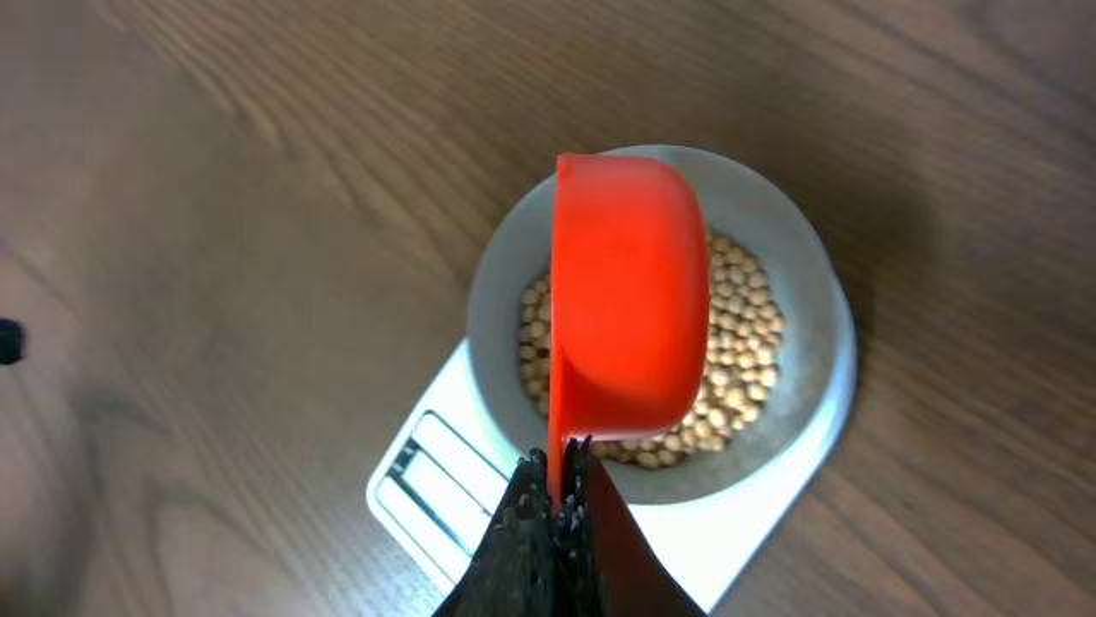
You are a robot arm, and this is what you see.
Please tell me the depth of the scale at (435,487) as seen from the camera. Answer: 26.0 cm
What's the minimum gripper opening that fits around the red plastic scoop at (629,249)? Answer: 2.7 cm
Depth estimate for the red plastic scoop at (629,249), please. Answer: 9.7 cm
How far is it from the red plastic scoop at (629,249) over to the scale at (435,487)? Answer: 20.0 cm
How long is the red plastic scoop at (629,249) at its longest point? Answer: 5.3 cm
